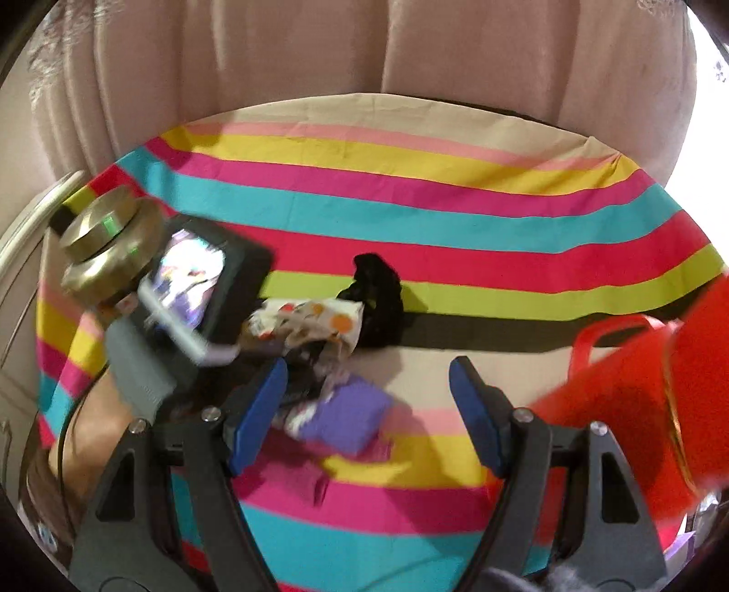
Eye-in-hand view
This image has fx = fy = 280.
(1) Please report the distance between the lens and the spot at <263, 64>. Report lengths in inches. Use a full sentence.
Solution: As far as I can tell, the spot at <263, 64> is 11.4 inches from the camera.
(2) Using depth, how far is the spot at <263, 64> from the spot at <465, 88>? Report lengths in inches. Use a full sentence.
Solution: Measured in 3D, the distance from the spot at <263, 64> to the spot at <465, 88> is 11.3 inches.
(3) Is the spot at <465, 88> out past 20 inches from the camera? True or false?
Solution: False.
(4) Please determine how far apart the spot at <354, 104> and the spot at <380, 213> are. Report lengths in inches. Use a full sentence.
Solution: The vector from the spot at <354, 104> to the spot at <380, 213> has a length of 6.4 inches.
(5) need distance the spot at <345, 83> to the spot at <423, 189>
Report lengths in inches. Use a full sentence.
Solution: The actual distance between the spot at <345, 83> and the spot at <423, 189> is close to 7.6 inches.
